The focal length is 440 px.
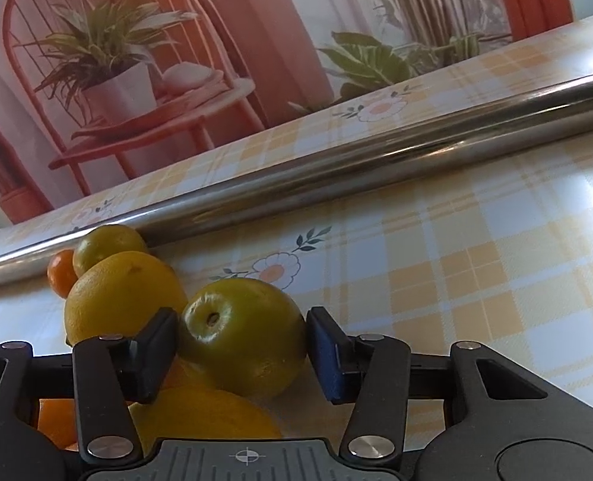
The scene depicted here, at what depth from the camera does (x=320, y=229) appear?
0.237 m

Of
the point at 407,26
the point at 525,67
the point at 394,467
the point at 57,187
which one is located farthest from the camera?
the point at 57,187

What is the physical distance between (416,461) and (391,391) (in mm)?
19

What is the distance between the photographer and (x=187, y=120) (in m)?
0.699

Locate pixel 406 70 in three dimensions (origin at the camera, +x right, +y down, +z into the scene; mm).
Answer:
(162, -238, 588)

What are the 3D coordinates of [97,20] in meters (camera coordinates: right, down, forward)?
(-0.307, -0.348, 0.588)

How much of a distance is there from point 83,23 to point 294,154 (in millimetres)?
521

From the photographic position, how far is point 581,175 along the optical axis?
0.587 feet

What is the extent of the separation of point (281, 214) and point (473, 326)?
0.451 ft

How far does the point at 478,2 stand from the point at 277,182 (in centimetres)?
45.5

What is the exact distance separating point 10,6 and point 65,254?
605 millimetres

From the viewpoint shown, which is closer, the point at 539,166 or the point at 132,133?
the point at 539,166

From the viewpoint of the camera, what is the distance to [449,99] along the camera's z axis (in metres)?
0.289

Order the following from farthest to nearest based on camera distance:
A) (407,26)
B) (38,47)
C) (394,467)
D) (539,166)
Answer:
(38,47), (407,26), (539,166), (394,467)

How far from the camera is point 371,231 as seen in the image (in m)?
0.219

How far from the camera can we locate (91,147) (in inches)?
30.21

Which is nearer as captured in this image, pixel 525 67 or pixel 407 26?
pixel 525 67

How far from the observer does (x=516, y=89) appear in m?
0.261

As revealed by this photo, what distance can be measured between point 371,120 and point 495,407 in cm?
27.0

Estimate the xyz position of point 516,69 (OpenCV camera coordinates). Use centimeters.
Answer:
(16.7, -12.3, 28.4)

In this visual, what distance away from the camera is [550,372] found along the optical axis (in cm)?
12.6

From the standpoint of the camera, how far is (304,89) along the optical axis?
648mm

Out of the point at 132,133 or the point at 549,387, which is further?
the point at 132,133
